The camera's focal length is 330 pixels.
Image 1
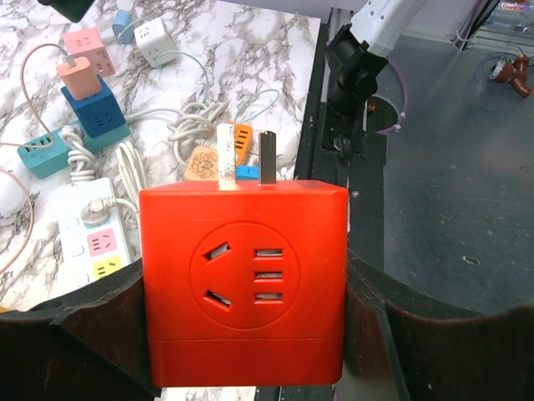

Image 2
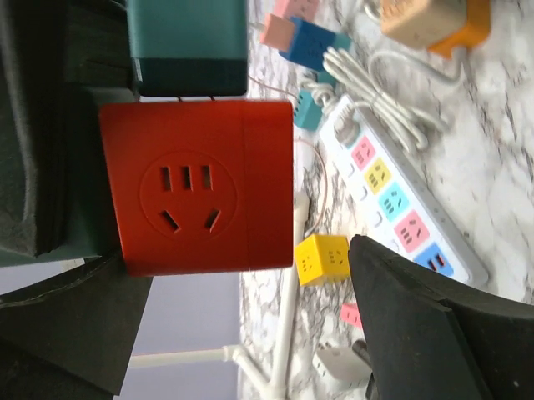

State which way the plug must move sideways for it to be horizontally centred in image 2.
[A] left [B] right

[A] left

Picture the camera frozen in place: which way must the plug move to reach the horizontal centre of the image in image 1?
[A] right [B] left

[A] right

